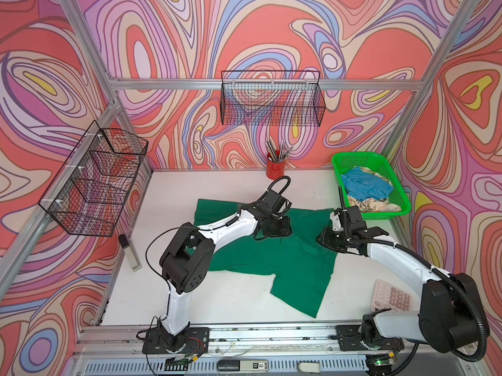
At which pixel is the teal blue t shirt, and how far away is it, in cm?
(359, 184), 111.0 cm
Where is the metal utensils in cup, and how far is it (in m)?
(276, 156), 1.176 m
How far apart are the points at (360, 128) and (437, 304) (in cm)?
87.2
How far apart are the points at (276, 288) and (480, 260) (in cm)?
62.3
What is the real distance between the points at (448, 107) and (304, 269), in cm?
76.3
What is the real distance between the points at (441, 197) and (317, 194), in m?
0.47
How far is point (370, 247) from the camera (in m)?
0.61
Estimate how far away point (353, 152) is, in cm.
120.9
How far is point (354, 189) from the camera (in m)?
1.09
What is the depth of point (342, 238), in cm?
74.5
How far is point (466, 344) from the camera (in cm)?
42.4
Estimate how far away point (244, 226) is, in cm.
62.8
